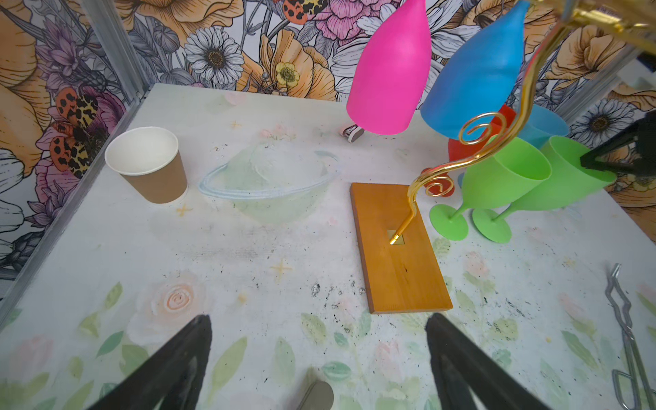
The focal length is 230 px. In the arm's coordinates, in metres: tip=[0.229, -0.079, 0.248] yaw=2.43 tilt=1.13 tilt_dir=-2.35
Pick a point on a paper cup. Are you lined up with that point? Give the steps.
Paper cup: at (142, 154)
Going straight down, the gripper lands at: (289, 369)
Gap right in the picture: about -0.246 m
Gap up in the picture: about 0.251 m
Picture right, in the arm's axes = (cos(yaw), sin(yaw)) = (cos(2.43), sin(2.43)) = (-0.757, 0.653)
Picture up, in the arm's axes = (-sin(yaw), cos(yaw)) = (-0.653, -0.757)
Move = gap right * picture right + gap up * picture up = -0.246 * (-0.757, 0.653) + 0.251 * (-0.653, -0.757) = (0.022, -0.351) m
Goal = tip + move = (0.229, -0.079) + (0.022, -0.351) = (0.251, -0.430) m
Distance to move = sqrt(0.022^2 + (-0.351)^2) = 0.352 m
Lined up (within 0.02 m)? 0.352 >= 0.02, so no
